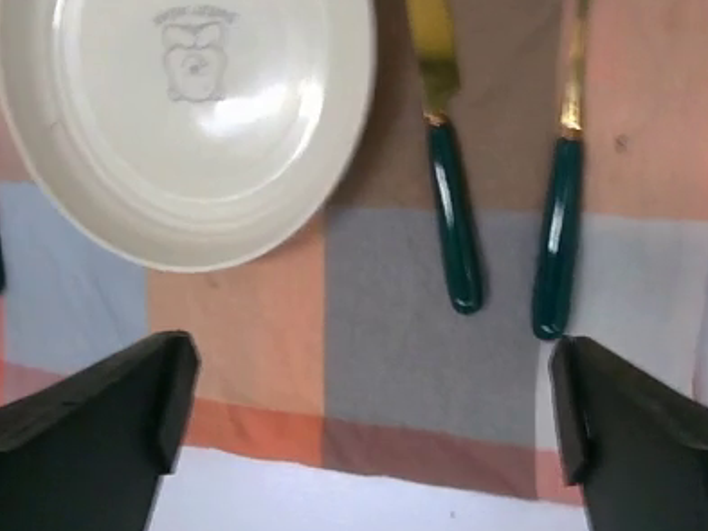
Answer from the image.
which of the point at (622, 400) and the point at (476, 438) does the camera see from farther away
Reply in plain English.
The point at (476, 438) is the more distant one.

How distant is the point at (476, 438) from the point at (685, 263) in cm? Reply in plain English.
Roughly 11.8 cm.

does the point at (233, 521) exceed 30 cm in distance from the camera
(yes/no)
Yes.

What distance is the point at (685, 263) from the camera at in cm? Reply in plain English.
The point at (685, 263) sits about 26.9 cm away.

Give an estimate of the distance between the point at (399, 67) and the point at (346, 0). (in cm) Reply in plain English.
approx 3.4 cm

